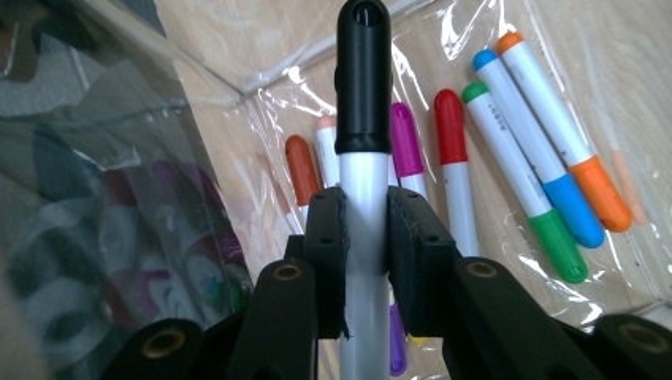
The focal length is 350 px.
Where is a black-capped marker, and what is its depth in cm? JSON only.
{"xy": [362, 87], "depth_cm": 9.8}
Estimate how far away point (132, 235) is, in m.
0.256
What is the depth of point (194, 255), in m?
0.259
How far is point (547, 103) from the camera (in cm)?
20.1
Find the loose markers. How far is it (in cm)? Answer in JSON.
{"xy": [514, 151], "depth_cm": 20.5}
